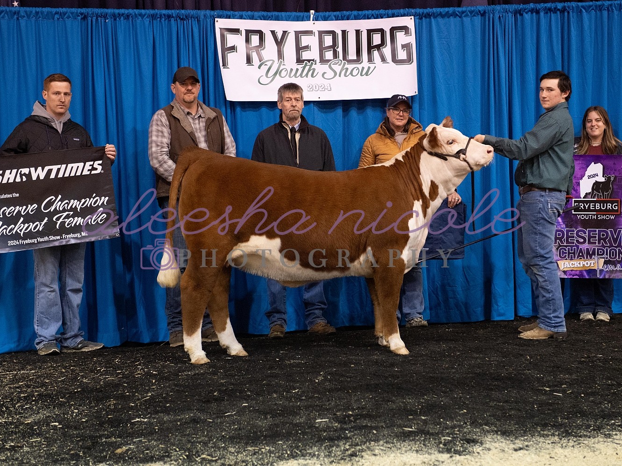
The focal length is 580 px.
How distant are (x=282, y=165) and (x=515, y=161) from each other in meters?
2.67

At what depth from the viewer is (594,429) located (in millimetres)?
2502

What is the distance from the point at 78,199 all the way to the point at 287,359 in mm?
2111

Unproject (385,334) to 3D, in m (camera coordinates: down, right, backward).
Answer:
(0.74, 0.54, -4.19)

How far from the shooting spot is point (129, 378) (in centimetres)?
356

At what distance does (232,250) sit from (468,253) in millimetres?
2807

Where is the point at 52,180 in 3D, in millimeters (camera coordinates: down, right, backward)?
(-413, -2014, -4481)

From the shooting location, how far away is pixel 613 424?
257 cm

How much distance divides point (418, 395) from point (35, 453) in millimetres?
1811

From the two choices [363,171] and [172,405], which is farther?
[363,171]

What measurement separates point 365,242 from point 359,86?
208cm

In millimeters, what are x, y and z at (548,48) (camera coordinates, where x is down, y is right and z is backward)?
(-1813, 2329, -5686)

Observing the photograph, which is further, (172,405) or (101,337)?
(101,337)

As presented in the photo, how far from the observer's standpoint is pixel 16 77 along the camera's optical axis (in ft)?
16.5

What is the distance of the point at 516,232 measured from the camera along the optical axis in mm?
5809

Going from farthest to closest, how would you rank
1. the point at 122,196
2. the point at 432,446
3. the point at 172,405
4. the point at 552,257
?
the point at 122,196
the point at 552,257
the point at 172,405
the point at 432,446

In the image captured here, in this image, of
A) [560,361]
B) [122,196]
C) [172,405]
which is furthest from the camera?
[122,196]

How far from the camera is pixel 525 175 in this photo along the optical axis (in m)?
4.45

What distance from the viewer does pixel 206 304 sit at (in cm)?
385

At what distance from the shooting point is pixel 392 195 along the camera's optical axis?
401cm

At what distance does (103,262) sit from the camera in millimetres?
5131

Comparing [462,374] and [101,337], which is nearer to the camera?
[462,374]

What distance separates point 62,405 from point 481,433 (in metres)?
2.11
